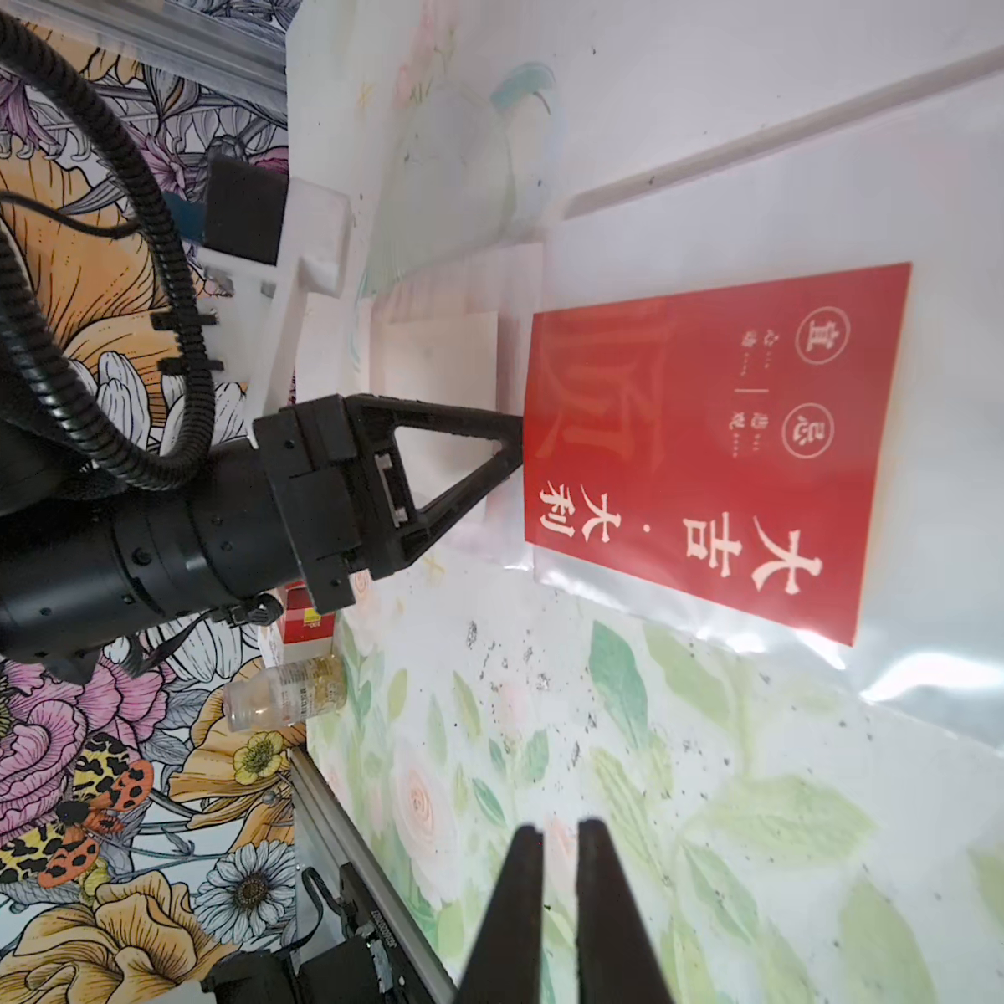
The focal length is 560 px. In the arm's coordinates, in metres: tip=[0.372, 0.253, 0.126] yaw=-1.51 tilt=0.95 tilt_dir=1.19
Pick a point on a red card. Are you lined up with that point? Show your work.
Red card: pixel (706, 406)
Going straight down, the gripper lands at: (858, 686)
Error right in the picture ~ -0.049 m
Error up in the picture ~ 0.077 m
Picture right, in the arm's axes = (cos(yaw), sin(yaw)) = (cos(-1.51), sin(-1.51)) = (0.061, -0.998)
Picture up, in the arm's axes = (-sin(yaw), cos(yaw)) = (0.998, 0.061)
Move = error right * picture right + error up * picture up = -0.049 * (0.061, -0.998) + 0.077 * (0.998, 0.061) = (0.074, 0.054) m
Target = tip + move = (0.372, 0.253) + (0.074, 0.054) = (0.446, 0.307) m
Distance to move = sqrt(0.074**2 + 0.054**2) = 0.092 m
Lined up (within 0.02 m)? 0.092 >= 0.02, so no
